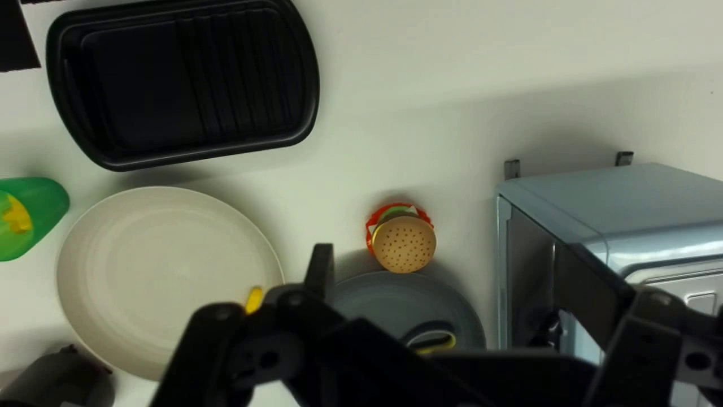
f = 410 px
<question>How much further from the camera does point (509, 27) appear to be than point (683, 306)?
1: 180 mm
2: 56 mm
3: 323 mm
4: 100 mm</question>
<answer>3</answer>
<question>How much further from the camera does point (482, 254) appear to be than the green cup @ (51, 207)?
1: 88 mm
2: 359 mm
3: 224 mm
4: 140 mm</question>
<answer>1</answer>
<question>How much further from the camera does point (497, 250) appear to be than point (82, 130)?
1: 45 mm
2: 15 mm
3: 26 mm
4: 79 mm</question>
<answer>4</answer>
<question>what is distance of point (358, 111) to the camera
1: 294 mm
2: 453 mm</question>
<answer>2</answer>
